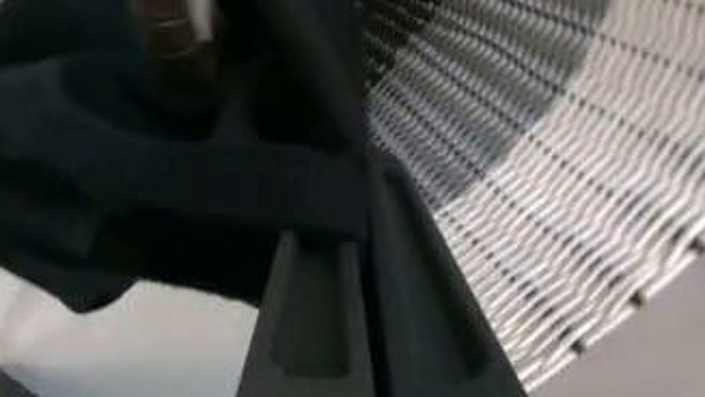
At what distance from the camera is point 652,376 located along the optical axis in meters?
1.075

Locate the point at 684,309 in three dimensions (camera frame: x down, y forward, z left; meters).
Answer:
(0.168, 1.101, -0.502)

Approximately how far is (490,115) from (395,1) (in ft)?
0.498

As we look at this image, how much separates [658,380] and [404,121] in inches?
29.33

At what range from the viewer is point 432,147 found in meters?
0.521

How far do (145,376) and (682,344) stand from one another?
78.2 cm

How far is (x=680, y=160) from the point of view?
41.7 centimetres

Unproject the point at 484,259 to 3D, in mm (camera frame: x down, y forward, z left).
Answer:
(39, 454, -83)

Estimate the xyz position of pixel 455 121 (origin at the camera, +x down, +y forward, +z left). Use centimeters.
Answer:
(-5.7, 52.3, -7.6)

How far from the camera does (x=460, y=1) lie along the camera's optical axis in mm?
557

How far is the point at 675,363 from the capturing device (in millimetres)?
1071

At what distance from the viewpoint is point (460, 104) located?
52.8 cm

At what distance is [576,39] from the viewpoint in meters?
0.488

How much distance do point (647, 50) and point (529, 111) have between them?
8.3cm

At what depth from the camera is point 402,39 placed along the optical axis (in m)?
0.583

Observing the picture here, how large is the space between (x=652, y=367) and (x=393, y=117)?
74.5cm

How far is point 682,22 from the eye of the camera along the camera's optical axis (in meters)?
0.434
